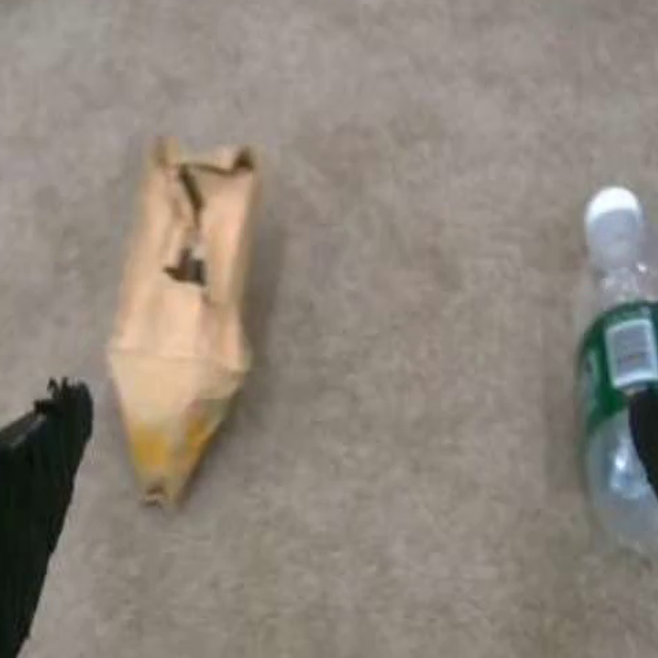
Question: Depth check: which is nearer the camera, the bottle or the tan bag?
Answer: the bottle

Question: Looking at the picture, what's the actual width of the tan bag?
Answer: ~7.2 cm

